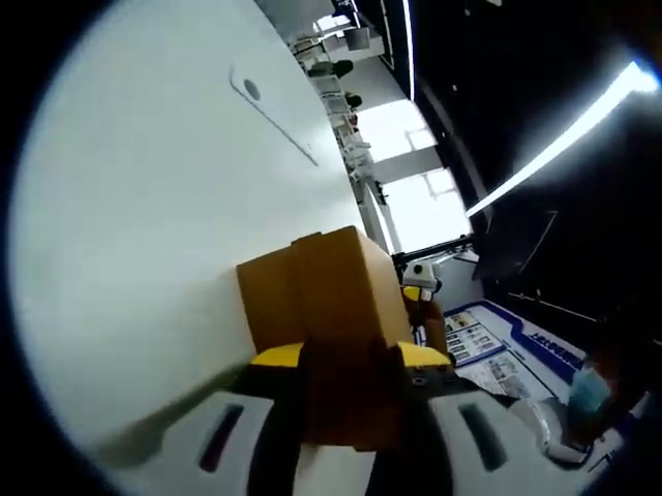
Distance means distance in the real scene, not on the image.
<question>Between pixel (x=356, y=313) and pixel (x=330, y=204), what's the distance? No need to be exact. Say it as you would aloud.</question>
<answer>thirty-seven centimetres</answer>
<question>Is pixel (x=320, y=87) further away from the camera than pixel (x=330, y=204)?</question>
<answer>yep</answer>
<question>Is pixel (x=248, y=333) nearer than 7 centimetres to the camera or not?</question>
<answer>nope</answer>
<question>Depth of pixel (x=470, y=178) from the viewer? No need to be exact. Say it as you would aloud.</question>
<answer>three hundred seventy-three centimetres</answer>
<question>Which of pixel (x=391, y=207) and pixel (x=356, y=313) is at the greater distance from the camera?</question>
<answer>pixel (x=391, y=207)</answer>
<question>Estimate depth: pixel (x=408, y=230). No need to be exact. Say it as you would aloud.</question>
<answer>four hundred fifty-nine centimetres</answer>
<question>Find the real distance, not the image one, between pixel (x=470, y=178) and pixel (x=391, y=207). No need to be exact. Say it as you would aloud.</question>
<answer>one hundred eighty-seven centimetres</answer>
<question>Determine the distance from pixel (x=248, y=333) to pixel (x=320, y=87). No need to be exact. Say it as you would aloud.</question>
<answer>two hundred ninety-four centimetres</answer>
